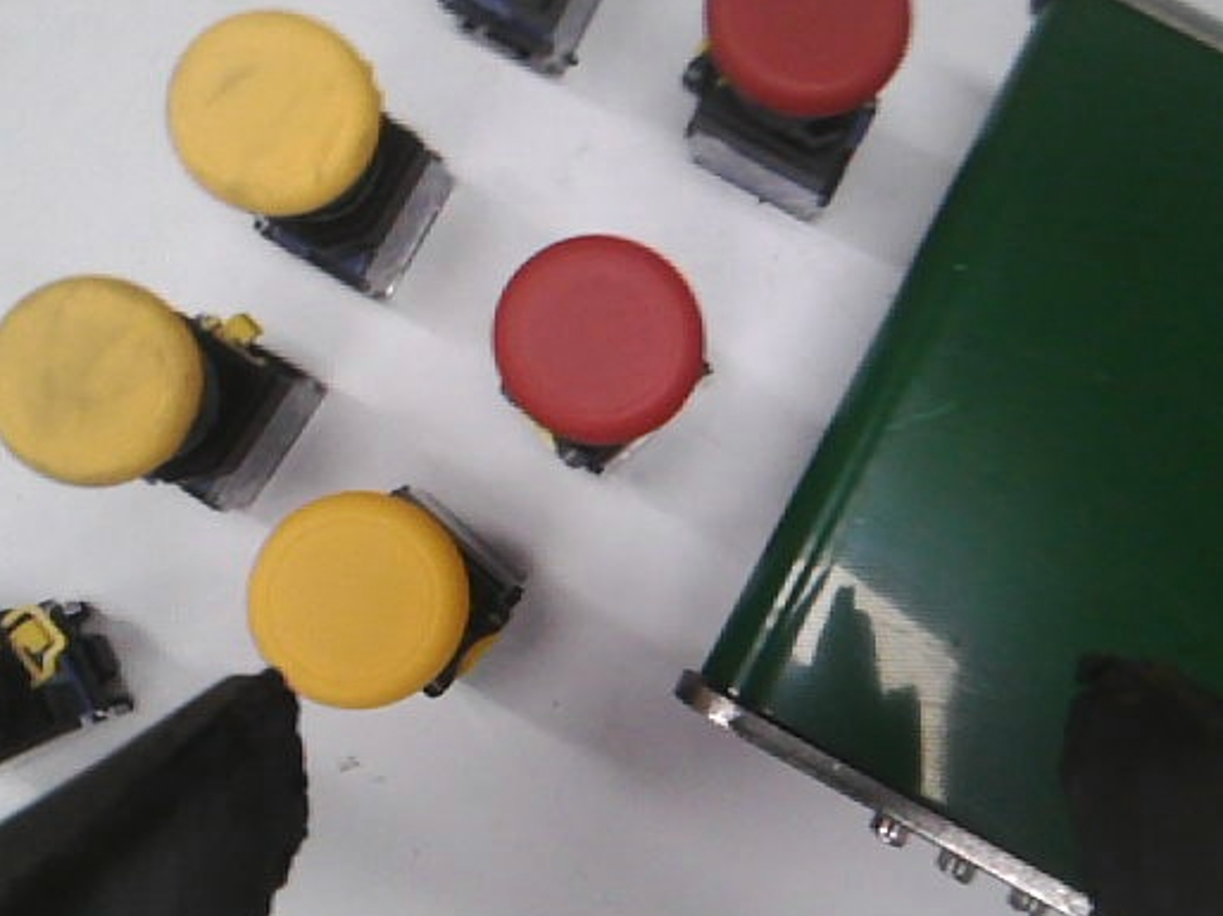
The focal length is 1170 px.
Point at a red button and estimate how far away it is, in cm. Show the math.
Pixel: (807, 29)
Endpoints: (710, 36), (907, 36)
Span in pixels = 907 - 710 = 197 px
Real span: about 3.6 cm
Distance = focal length * real span / span in pixels = 1170 * 3.6 / 197 = 21.4 cm
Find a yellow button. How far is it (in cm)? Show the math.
Pixel: (272, 110)
Endpoints: (167, 114), (379, 114)
Span in pixels = 379 - 167 = 212 px
Real span: about 3.7 cm
Distance = focal length * real span / span in pixels = 1170 * 3.7 / 212 = 20.4 cm
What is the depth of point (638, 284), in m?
0.209
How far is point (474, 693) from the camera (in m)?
0.279
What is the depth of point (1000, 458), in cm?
21.5
